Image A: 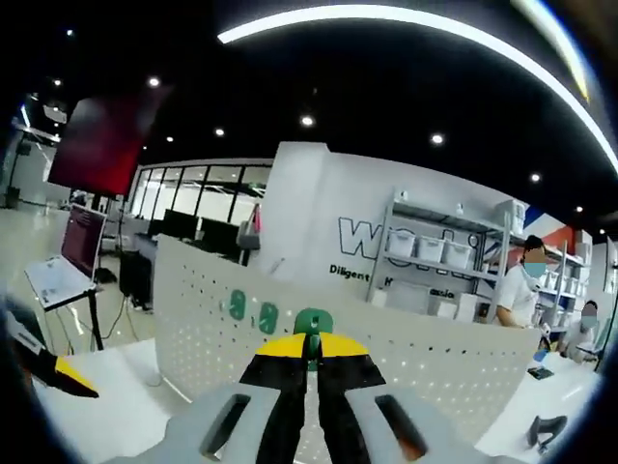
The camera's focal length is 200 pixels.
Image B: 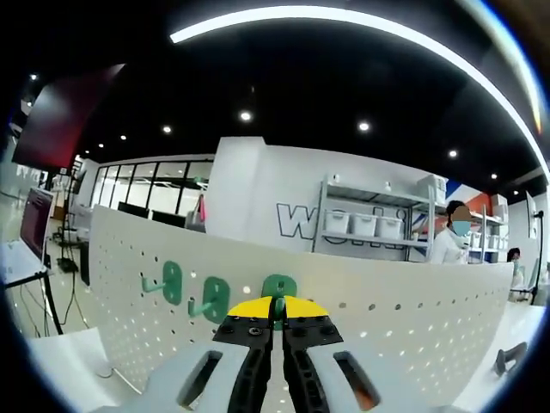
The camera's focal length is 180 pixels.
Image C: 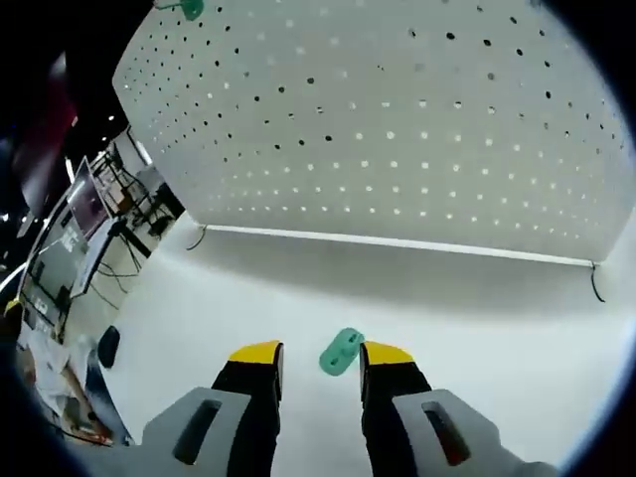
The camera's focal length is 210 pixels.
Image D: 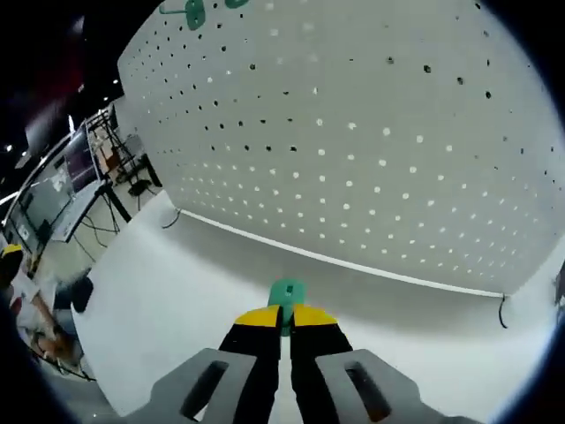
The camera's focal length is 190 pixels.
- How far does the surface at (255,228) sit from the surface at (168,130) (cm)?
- 19.9cm
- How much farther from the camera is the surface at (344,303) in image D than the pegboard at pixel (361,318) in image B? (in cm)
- 8.3cm
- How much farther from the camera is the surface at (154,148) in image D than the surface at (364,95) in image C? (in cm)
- 13.9cm
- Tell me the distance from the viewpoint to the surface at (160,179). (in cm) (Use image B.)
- 357.4cm
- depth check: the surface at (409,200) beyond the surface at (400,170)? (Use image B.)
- No
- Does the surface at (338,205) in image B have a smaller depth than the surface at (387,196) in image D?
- No
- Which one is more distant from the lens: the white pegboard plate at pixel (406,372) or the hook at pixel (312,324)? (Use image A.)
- The white pegboard plate
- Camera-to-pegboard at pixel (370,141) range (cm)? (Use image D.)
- 11.9cm
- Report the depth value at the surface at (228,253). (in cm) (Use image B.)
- 14.1cm
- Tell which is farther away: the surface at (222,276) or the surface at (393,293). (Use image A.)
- The surface at (393,293)
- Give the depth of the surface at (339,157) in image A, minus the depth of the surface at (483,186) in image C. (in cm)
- 264.6cm
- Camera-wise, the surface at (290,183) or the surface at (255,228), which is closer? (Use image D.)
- The surface at (290,183)
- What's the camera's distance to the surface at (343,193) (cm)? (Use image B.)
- 222.3cm
